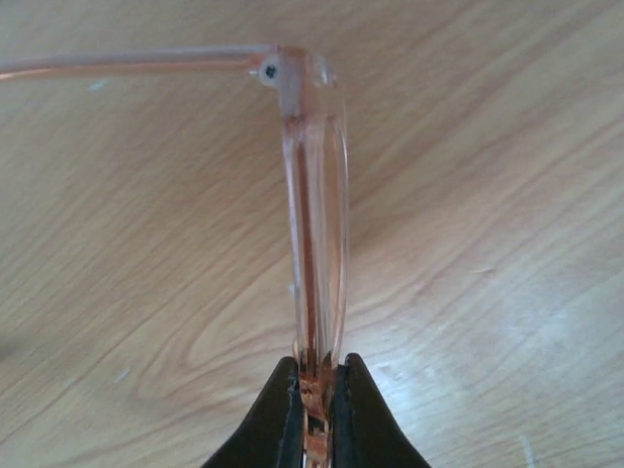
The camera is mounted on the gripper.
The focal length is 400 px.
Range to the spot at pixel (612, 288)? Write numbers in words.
eleven centimetres
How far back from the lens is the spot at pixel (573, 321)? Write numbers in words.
twelve centimetres
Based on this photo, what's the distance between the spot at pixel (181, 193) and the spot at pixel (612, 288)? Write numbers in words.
thirteen centimetres
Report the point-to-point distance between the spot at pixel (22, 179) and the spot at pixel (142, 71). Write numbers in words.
six centimetres
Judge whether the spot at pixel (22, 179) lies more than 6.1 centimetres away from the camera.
yes
